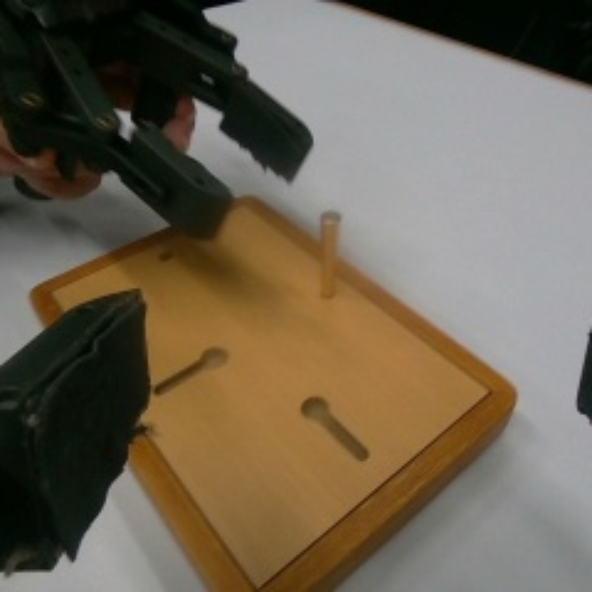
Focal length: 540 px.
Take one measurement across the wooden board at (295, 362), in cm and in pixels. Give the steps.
Actual size ≈ 11.8 cm
Endpoints: (135, 468), (393, 299)
Apparent size = √((393 - 135)² + (468 - 299)²) = 308 px
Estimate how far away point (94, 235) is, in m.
0.29
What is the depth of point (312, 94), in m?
0.43
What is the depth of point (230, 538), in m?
0.15
